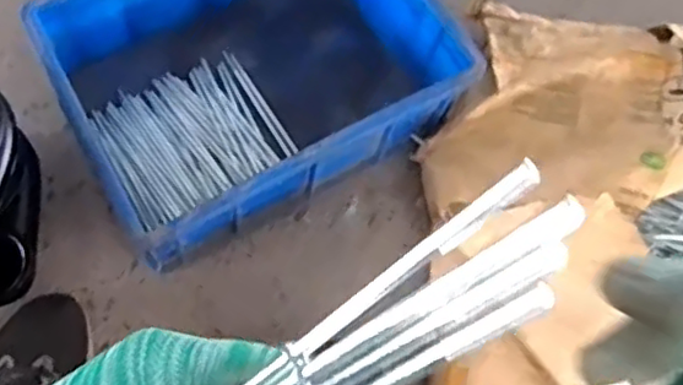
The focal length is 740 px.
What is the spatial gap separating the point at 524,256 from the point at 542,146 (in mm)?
654

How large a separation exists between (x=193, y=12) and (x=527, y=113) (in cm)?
40.8

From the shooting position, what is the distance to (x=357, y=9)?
0.922 meters

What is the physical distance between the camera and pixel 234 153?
2.770 ft

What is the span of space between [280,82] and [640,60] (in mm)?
421

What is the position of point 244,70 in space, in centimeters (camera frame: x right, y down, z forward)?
(-11.8, -14.7, 88.2)

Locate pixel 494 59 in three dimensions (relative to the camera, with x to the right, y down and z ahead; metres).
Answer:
(0.170, -0.151, 0.854)

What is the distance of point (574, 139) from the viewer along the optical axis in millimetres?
835

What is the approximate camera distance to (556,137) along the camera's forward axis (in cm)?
83.1

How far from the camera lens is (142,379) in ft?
0.813

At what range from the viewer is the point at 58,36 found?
2.502 ft

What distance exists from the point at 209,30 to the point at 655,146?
52.7cm

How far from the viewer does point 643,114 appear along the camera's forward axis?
2.751 ft

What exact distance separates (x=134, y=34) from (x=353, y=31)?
0.892 ft

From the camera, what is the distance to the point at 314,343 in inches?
9.06

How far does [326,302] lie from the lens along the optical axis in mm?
859

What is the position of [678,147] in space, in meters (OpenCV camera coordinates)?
(0.345, -0.047, 0.803)
